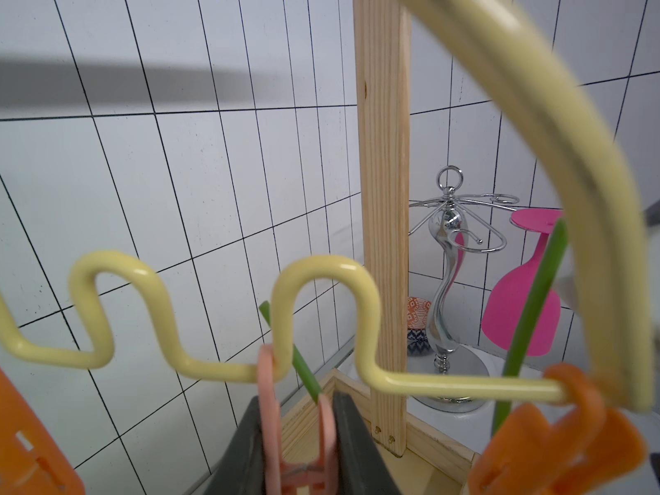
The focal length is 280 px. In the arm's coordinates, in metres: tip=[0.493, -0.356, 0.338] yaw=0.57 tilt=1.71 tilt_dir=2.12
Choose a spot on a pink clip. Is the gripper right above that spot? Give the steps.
Pink clip: pixel (267, 399)
Going straight down, the gripper lands at: (293, 405)
Error right in the picture ~ -0.004 m
Error up in the picture ~ -0.016 m, after correcting for the viewing angle (in raw pixels, the point is above the landing spot)
Picture right, in the arm's axes = (cos(yaw), sin(yaw)) = (cos(0.57), sin(0.57)) = (0.842, 0.540)
Picture up, in the arm's axes = (-sin(yaw), cos(yaw)) = (-0.540, 0.842)
Move = error right * picture right + error up * picture up = -0.004 * (0.842, 0.540) + (-0.016) * (-0.540, 0.842) = (0.005, -0.016) m
Target = tip + move = (0.493, -0.356) + (0.005, -0.016) = (0.498, -0.372) m
Distance to move = sqrt(0.005**2 + (-0.016)**2) = 0.017 m
Lined up (within 0.02 m)? 0.017 < 0.02, so yes
